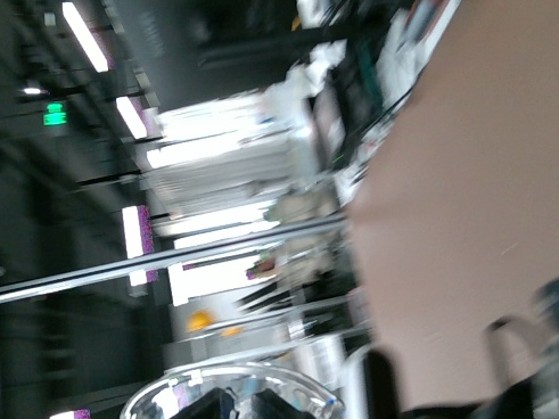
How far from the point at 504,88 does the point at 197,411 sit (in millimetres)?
484

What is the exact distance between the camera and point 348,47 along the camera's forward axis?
86.7 cm

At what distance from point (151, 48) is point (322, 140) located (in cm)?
56.0

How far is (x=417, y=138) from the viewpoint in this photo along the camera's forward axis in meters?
0.73

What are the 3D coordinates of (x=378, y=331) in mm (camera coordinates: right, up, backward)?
(275, -341, -1208)

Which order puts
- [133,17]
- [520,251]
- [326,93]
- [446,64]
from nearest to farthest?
[520,251] < [446,64] < [133,17] < [326,93]

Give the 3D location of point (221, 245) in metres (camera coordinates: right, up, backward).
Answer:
(-0.176, -0.110, -1.329)

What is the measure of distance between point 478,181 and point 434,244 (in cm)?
19.4

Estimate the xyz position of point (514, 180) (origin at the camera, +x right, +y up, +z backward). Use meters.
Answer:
(0.261, 0.032, -0.493)

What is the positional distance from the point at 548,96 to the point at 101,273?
1.20m

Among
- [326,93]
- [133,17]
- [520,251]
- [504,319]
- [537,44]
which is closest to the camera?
[537,44]

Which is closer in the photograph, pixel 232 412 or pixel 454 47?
pixel 232 412

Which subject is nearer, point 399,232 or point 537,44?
point 537,44

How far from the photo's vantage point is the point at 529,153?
45.9 cm

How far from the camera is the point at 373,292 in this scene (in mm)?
1182

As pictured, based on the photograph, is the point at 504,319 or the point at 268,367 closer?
the point at 268,367

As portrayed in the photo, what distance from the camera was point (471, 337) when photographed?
660mm

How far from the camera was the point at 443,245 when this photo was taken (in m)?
0.70

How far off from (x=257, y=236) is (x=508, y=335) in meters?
0.86

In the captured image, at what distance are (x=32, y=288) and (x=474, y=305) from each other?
3.955 feet

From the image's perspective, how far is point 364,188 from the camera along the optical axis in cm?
107.8

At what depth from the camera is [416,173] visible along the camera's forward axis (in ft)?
2.48

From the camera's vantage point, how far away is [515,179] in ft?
1.61
